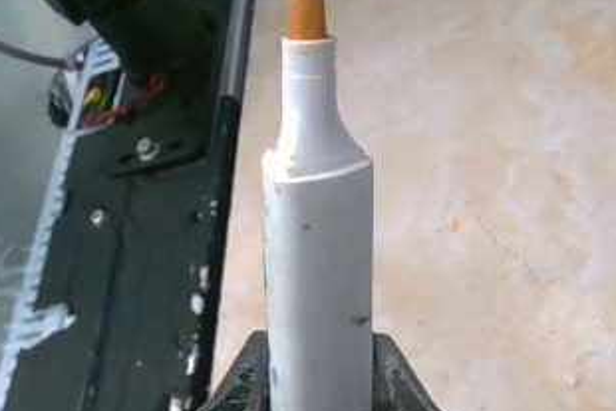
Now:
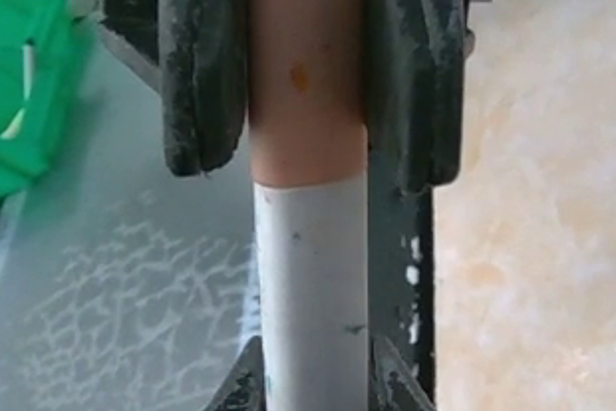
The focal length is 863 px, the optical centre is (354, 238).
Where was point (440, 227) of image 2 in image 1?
[230, 259]
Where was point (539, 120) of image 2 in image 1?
hidden
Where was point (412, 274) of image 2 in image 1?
[197, 304]
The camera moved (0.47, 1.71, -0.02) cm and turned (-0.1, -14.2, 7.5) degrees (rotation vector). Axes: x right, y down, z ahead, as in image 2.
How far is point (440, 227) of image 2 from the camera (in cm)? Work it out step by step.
Same point in image 1: (230, 259)
Lens distortion: small
Corrected for the turn = (230, 259) rotated by (0.1, 14.2, -7.5) degrees = (448, 259)
Disparity in y = 259 - 227 = 32 px
Pixels from centre = 259 - 238 = 21 px
Depth = (focal length × move down - pixels from centre × move ahead) / disparity = (863 × 1.71 - 21 × (-0.02)) / 32 = (1475.73 - (-0.42)) / 32 = 1476.15 / 32 = 46.1 cm
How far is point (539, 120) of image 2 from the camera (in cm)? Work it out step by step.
Same point in image 1: hidden, so can't triangulate
Depth by eye ≈ 44.5 cm
